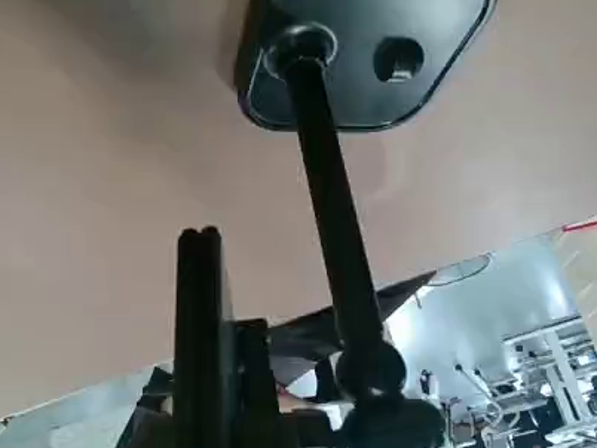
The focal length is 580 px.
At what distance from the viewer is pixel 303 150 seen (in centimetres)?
27.6

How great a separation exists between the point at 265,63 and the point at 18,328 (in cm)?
42.2

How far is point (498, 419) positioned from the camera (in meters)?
4.882

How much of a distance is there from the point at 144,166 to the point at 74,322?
0.900ft

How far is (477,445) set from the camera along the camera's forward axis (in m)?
5.239

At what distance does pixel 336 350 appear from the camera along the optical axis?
1.509m

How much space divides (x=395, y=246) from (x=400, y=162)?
152mm

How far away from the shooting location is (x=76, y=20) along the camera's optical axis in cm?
27.5

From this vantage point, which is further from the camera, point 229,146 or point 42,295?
point 42,295

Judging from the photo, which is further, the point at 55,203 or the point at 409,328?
the point at 409,328

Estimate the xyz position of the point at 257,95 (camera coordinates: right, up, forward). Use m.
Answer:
(-0.023, 0.072, 0.327)

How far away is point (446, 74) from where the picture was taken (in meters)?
0.339

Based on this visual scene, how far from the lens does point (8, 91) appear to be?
0.985ft

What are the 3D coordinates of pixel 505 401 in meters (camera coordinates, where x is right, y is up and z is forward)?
(1.718, -1.482, 4.815)

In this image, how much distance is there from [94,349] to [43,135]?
1.288ft

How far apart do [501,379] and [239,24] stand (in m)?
5.317

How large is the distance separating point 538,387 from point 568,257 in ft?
10.142

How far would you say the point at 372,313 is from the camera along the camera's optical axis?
0.229 m

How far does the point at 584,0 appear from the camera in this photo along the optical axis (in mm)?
345

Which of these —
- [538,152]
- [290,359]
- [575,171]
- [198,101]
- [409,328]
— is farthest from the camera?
[409,328]

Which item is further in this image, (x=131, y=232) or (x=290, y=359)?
(x=290, y=359)

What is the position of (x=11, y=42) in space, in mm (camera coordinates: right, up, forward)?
(-141, 89, 276)

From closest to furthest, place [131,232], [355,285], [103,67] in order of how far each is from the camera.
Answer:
1. [355,285]
2. [103,67]
3. [131,232]
